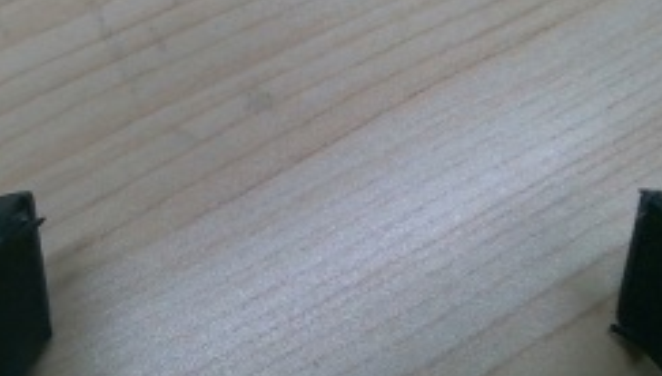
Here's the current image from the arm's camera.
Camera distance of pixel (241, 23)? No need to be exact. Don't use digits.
twelve centimetres
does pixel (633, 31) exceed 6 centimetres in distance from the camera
yes
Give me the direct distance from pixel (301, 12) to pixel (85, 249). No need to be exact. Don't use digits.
seven centimetres
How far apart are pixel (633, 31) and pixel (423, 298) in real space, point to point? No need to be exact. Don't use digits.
eight centimetres
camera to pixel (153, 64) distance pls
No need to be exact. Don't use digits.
twelve centimetres
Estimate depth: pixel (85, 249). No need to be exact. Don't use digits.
ten centimetres
